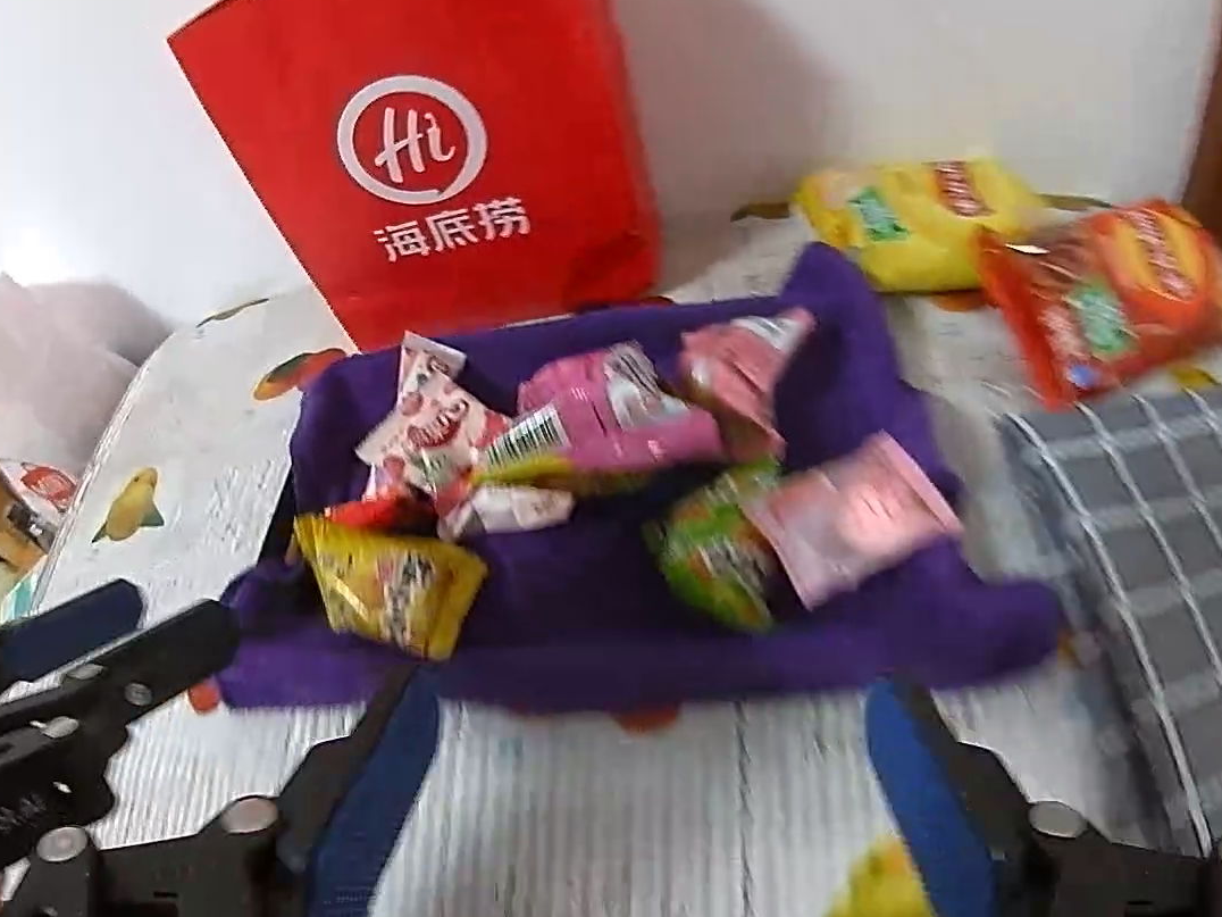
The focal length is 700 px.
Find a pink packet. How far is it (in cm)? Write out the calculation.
Pixel: (844, 522)
Edges: (825, 465), (880, 570)
Apparent size = sqrt((880 - 825)^2 + (570 - 465)^2) = 119 px
Real size ≈ 4.8 cm
Depth = focal length * real size / apparent size = 700 * 4.8 / 119 = 28.2 cm
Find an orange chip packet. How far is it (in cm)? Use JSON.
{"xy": [1108, 296], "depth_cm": 32.0}
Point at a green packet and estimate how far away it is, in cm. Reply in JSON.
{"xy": [718, 563], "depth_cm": 26.5}
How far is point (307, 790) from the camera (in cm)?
7.8
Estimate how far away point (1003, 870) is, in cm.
6.5
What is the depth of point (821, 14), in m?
0.372
